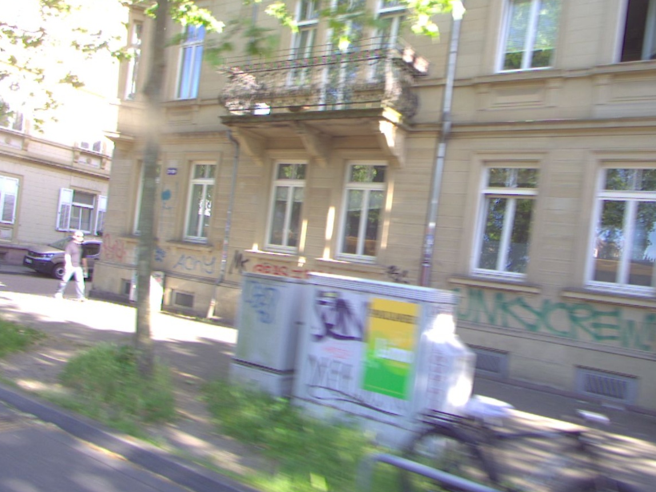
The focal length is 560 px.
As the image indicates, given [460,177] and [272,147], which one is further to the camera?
[272,147]

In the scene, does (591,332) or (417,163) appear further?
(417,163)

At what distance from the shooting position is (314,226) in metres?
11.8

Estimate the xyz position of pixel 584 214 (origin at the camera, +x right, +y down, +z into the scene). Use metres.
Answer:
(4.03, -0.48, 8.52)

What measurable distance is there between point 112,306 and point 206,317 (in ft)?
8.76

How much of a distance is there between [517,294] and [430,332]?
186 inches

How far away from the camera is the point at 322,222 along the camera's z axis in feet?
38.3

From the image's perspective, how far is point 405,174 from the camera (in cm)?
1054

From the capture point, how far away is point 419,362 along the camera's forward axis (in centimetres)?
483

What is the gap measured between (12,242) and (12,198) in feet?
6.06

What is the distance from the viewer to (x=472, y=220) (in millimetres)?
9724

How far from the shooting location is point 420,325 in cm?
487

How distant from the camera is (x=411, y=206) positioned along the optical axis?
10.4m

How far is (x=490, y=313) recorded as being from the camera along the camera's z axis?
30.5 ft

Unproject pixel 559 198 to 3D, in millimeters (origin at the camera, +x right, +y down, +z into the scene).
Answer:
(3738, -758, 8787)

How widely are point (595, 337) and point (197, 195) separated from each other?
1046 cm

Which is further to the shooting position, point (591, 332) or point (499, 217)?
point (499, 217)

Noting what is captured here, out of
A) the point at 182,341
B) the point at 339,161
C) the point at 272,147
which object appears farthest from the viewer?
the point at 272,147

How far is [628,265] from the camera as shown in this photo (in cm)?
819

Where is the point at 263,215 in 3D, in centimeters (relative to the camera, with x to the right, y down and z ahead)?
(-138, -62, 1280)

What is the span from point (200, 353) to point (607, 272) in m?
6.62

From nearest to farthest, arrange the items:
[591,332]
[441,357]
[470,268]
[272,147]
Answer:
[441,357] → [591,332] → [470,268] → [272,147]

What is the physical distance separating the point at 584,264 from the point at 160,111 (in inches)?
250
